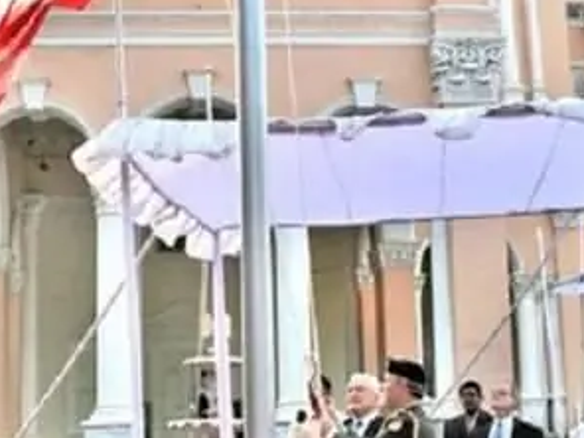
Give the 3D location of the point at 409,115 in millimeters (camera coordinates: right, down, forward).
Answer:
(695, -617, 8078)

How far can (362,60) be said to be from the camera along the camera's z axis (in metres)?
20.6

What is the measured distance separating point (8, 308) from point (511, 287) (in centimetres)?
826

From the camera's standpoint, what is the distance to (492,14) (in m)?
20.6

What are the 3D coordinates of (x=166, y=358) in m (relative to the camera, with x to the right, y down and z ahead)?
(-2.23, 2.48, 23.98)

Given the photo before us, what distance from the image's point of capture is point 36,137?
879 inches

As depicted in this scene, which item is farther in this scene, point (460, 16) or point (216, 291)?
point (460, 16)

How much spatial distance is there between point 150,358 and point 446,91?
7.44 meters

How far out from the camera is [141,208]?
10.8m

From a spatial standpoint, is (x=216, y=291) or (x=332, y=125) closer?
(x=332, y=125)

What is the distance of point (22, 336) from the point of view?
22291 millimetres

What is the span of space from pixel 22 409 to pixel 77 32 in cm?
635

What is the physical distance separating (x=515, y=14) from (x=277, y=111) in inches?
466

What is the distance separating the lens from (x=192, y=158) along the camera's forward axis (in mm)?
8578

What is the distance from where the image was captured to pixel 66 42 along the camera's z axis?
1987cm

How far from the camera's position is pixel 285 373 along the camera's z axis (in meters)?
19.0

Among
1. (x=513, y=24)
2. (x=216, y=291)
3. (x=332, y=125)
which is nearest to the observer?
(x=332, y=125)

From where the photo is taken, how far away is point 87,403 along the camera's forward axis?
23240 mm

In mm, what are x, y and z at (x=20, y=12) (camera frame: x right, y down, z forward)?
(-1504, -1145, 7357)

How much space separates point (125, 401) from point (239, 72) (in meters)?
13.1

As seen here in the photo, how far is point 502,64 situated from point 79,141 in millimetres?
6841

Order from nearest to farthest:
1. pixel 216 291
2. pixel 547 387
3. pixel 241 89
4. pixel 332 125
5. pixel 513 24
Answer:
pixel 241 89 < pixel 332 125 < pixel 216 291 < pixel 547 387 < pixel 513 24

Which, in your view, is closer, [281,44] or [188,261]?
[281,44]
